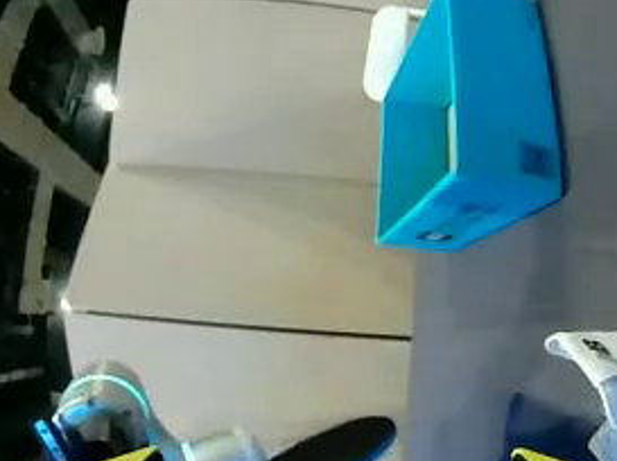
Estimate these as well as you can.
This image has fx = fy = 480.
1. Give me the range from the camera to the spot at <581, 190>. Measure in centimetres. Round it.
~46 centimetres
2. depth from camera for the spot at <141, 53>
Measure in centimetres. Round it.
~198 centimetres
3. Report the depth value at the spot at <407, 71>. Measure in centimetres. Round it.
~78 centimetres
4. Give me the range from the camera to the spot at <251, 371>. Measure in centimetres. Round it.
~175 centimetres
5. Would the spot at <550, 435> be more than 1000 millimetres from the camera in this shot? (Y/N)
N
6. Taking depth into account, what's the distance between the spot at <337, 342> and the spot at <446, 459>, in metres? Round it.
~1.03 metres
